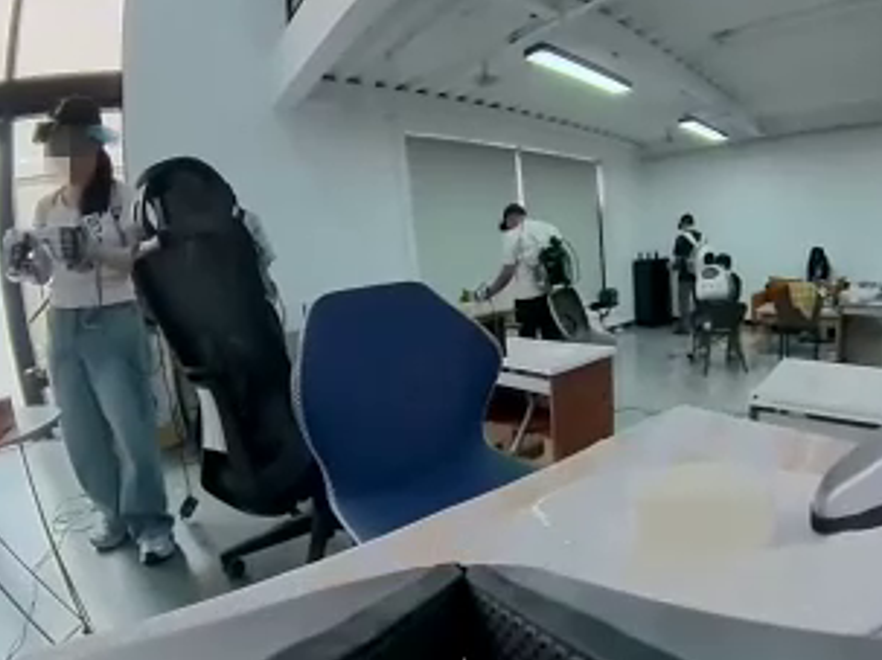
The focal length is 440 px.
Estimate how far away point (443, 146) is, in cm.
415.9
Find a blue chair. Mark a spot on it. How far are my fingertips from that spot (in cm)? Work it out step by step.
Where the fingertips would meet: at (485, 555), depth ≈ 11.0 cm
Blue chair: at (397, 396), depth ≈ 85.4 cm
Ahead = object depth - fingertip depth = 85.4 - 11.0 = 74.4 cm
Right of the fingertips ≈ -12.3 cm
Down from the fingertips ≈ 3.1 cm
Distance = √(ahead² + right² + down²) = √(74.4² + (-12.3)² + 3.1²) = 75.5 cm
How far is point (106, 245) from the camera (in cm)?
105.4
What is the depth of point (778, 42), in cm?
263.0
